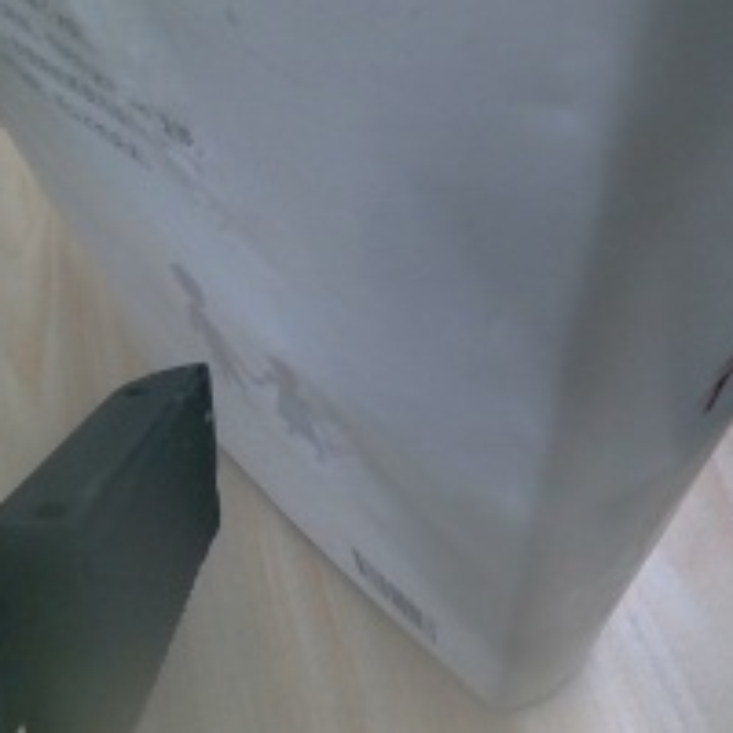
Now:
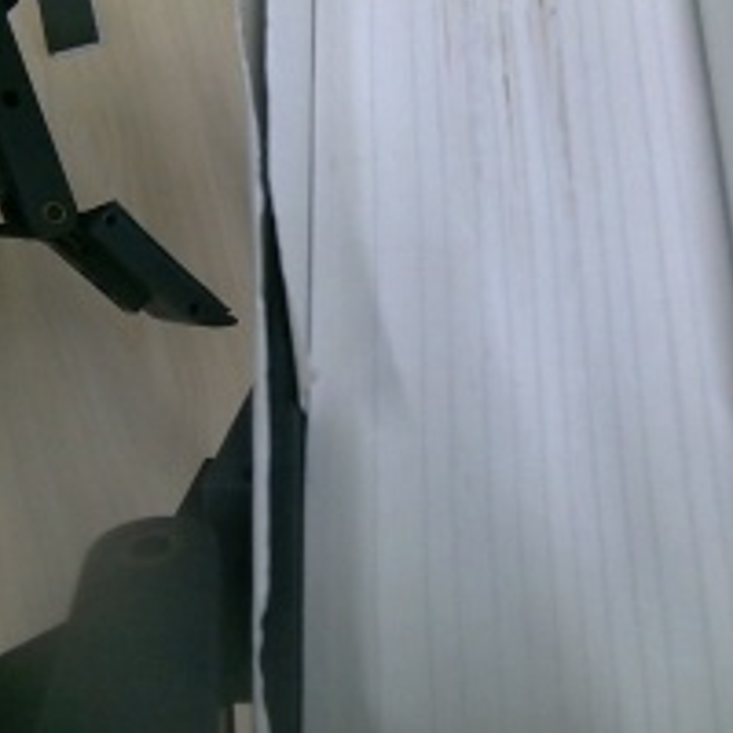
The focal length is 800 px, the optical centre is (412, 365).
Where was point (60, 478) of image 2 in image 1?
out of view
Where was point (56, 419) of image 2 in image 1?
out of view
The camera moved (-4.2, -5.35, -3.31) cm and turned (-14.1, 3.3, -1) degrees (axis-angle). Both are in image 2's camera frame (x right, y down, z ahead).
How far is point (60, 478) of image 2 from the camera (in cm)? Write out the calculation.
Same point in image 1: out of view, so can't triangulate
Depth by eye ≈ 26.3 cm
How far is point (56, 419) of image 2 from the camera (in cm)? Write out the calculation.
Same point in image 1: out of view, so can't triangulate
Depth by eye ≈ 26.9 cm
